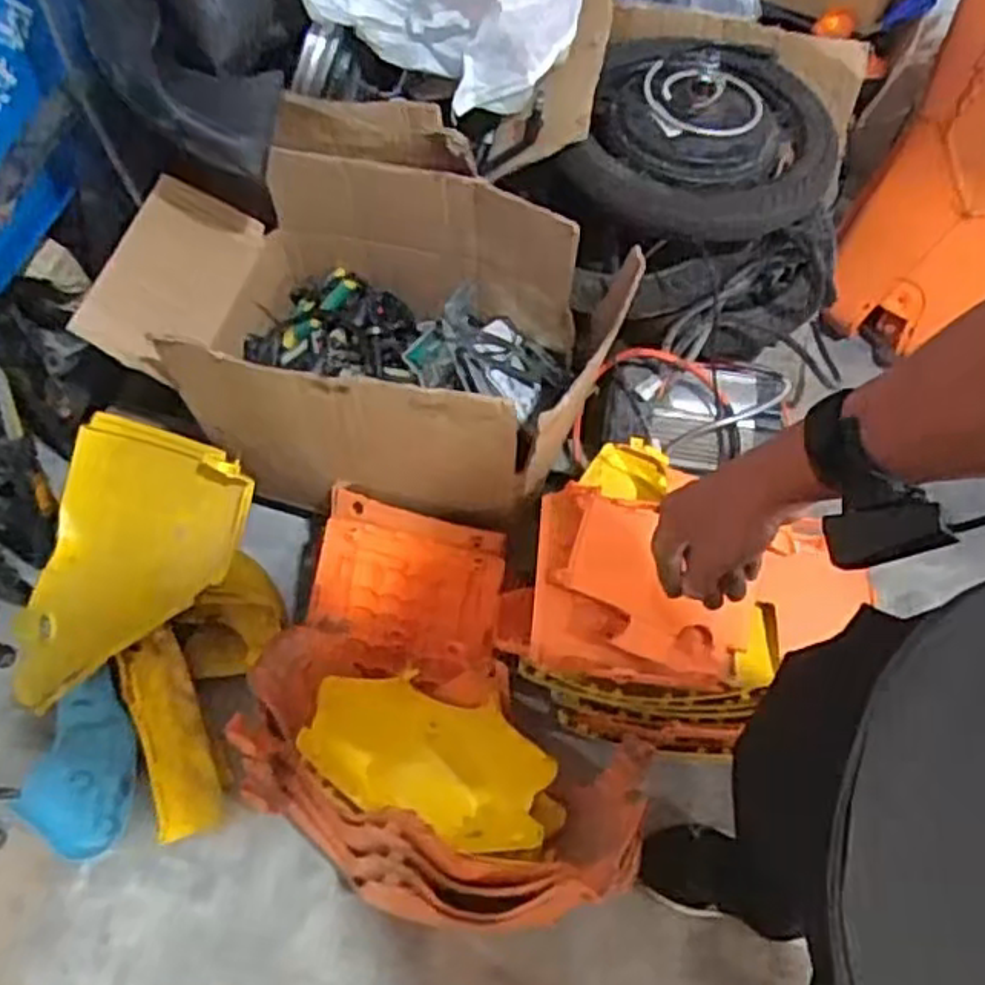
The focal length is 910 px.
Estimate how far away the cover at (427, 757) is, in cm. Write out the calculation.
Edge pixels: (314, 707), (561, 815)
True size ≈ 31.7 cm
Size in pixels = √((561 - 314)² + (815 - 707)²) = 270 px
Depth = focal length · true size / size in pixels = 910 · 31.7 / 270 = 106.8 cm
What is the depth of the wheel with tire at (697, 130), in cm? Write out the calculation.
Edge pixels: (556, 162), (839, 160)
True size ≈ 37.4 cm
Size in pixels = √((839 - 556)² + (162 - 160)²) = 283 px
Depth = focal length · true size / size in pixels = 910 · 37.4 / 283 = 120.3 cm
